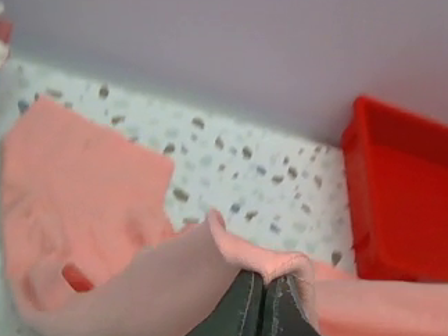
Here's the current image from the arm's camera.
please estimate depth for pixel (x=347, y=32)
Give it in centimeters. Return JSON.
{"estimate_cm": 70.7}
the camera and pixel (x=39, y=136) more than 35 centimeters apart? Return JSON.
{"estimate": true}
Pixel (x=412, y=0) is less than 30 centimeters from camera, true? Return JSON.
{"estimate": false}
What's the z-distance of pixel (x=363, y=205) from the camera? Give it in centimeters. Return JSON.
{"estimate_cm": 69.8}
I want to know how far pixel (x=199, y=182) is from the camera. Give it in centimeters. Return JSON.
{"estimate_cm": 69.3}
